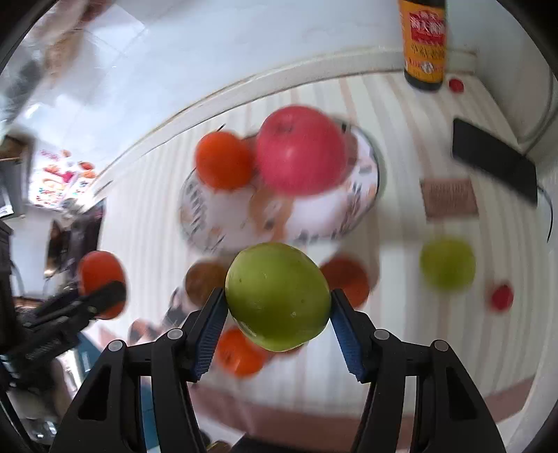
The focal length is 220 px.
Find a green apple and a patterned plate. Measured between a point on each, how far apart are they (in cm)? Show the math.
Green apple: pixel (278, 296), depth ≈ 8.6 cm
Patterned plate: pixel (334, 223), depth ≈ 22.0 cm
Gap across the image ≈ 6.9 cm
Depth gap = 22.0 - 8.6 = 13.4 cm
Straight-line distance = √(gap across the image² + depth gap²) = √(6.9² + 13.4²) = 15.1 cm
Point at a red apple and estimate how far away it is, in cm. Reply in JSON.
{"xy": [301, 149], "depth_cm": 17.6}
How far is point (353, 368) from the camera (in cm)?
6.6
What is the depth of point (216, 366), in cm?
25.9
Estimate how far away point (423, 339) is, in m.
0.170
